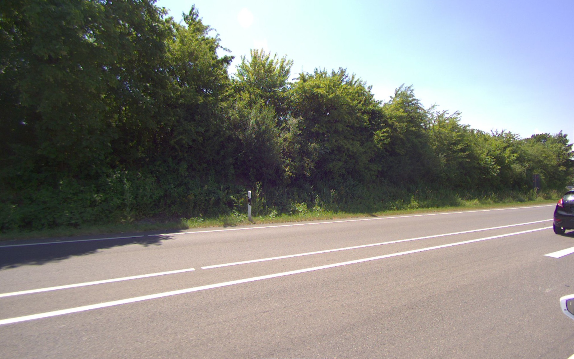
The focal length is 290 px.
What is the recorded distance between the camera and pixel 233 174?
14.5m

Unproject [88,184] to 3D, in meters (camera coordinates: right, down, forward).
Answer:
(-7.11, 0.10, 10.44)

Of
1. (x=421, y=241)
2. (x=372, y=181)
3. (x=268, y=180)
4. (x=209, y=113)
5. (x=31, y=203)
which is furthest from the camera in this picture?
(x=372, y=181)

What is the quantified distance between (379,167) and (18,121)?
755 inches

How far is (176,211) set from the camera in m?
11.6

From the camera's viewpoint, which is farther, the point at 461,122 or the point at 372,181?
the point at 461,122

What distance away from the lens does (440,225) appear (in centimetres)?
1005

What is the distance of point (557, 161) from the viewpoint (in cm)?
4852

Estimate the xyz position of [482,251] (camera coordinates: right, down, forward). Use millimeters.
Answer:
(4274, 1469, 6492)

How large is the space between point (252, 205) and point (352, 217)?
423 centimetres

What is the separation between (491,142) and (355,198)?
72.5 ft

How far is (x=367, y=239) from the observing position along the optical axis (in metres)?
7.55

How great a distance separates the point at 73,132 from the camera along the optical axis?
10.4 meters

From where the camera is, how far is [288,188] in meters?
15.2

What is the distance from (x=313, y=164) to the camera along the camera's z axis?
17.9m

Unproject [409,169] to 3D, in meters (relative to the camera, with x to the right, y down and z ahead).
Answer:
(8.95, -0.88, 21.99)

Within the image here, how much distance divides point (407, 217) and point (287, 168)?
5.97 metres

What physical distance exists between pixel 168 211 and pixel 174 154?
3.19m

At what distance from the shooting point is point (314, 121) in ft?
58.3

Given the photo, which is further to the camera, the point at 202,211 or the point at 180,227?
the point at 202,211

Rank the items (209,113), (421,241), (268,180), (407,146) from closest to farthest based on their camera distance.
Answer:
1. (421,241)
2. (209,113)
3. (268,180)
4. (407,146)

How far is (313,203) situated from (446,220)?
5769mm
